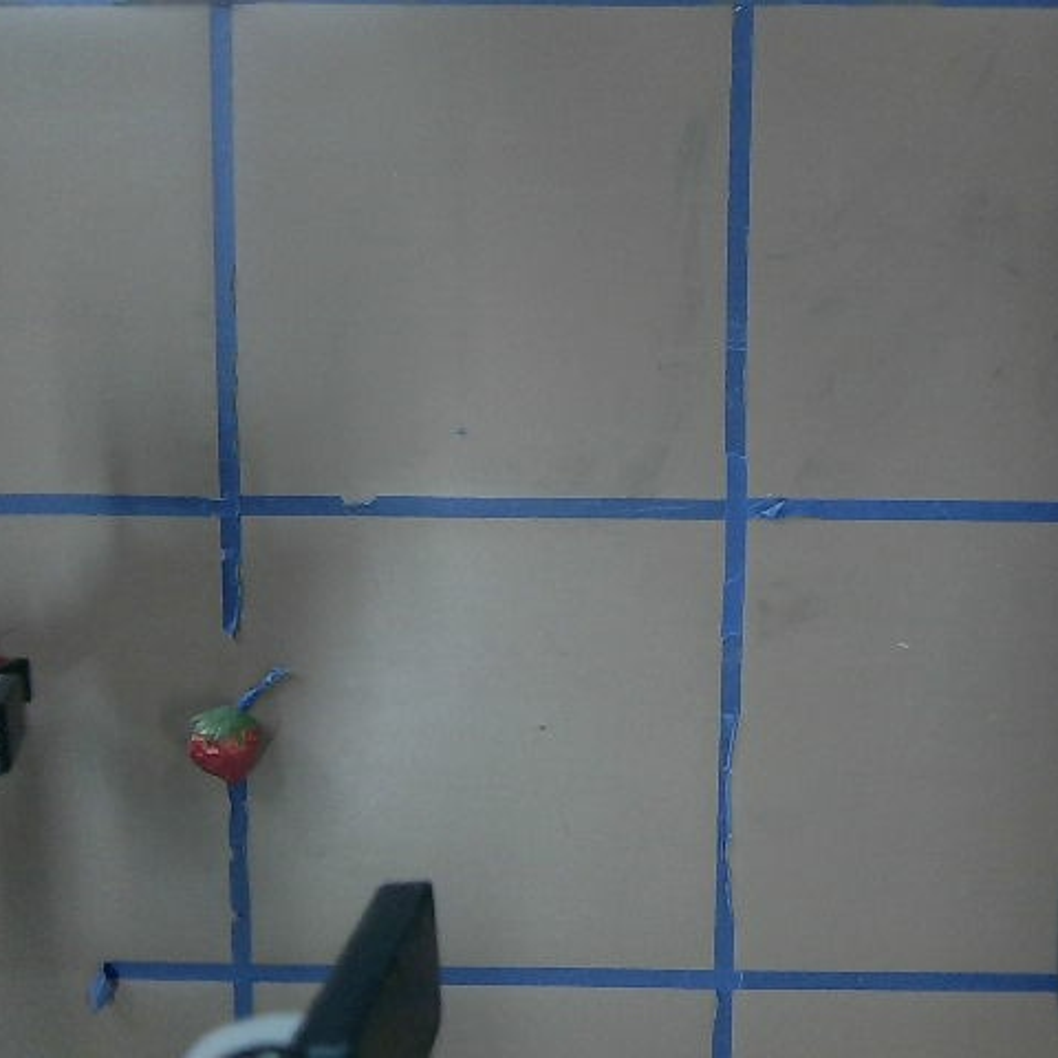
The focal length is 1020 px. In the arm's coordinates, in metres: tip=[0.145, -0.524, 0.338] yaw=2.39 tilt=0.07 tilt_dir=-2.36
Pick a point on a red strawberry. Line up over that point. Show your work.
Red strawberry: pixel (228, 737)
Spot straight below the gripper: (695, 629)
Gap right in the picture ≈ -0.220 m
Gap up in the picture ≈ -0.043 m
Picture right, in the arm's axes = (cos(yaw), sin(yaw)) = (cos(2.39), sin(2.39)) = (-0.731, 0.683)
Picture up, in the arm's axes = (-sin(yaw), cos(yaw)) = (-0.683, -0.731)
Move = gap right × picture right + gap up × picture up = -0.220 × (-0.731, 0.683) + (-0.043) × (-0.683, -0.731) = (0.190, -0.119) m
Target = tip + move = (0.145, -0.524) + (0.190, -0.119) = (0.335, -0.643) m
Length of the move = √(0.190² + (-0.119)²) = 0.224 m
Lined up before moving (within 0.02 m)? 0.224 ≥ 0.02, so no
